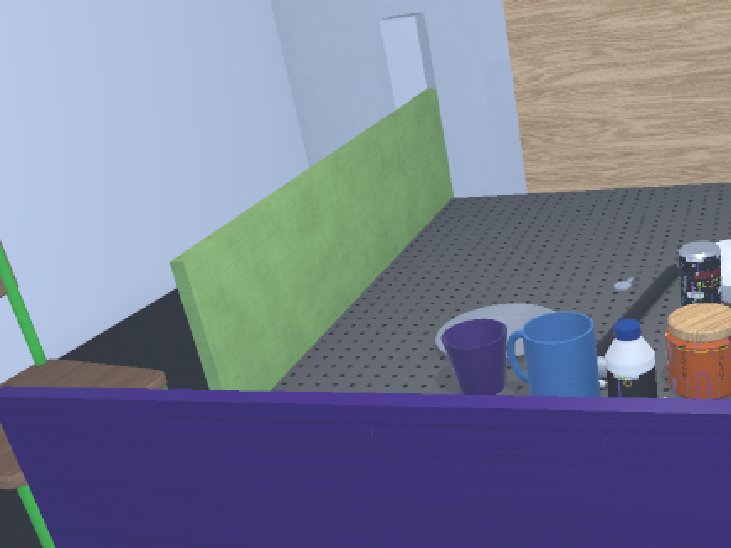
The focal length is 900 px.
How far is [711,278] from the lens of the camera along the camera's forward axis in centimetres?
111.8

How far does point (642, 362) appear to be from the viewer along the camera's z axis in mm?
976

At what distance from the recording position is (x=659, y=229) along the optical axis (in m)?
1.590

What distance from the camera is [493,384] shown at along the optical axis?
1144mm

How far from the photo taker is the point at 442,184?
196.2cm

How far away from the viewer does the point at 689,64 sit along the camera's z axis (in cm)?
247.9

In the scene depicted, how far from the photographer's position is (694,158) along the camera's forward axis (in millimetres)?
2570

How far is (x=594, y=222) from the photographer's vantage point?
168.9cm

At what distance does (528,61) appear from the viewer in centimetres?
265.7

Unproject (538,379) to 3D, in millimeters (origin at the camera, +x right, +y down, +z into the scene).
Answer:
(206, 125, 1052)
